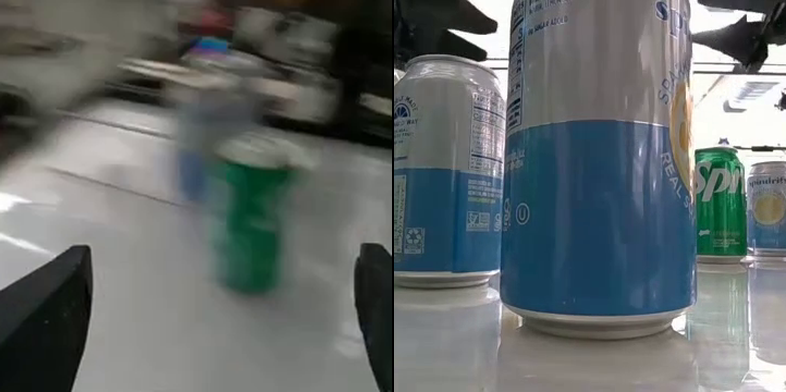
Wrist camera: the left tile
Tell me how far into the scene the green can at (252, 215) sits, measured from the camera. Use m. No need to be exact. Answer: 0.36 meters.
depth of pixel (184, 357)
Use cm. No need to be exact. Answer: 36 centimeters.
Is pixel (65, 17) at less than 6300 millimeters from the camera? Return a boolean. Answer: True
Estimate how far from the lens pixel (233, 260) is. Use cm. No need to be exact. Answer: 39 centimeters.
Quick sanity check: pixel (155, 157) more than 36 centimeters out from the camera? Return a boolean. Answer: True
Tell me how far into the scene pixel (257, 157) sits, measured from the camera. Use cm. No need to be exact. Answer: 36 centimeters.
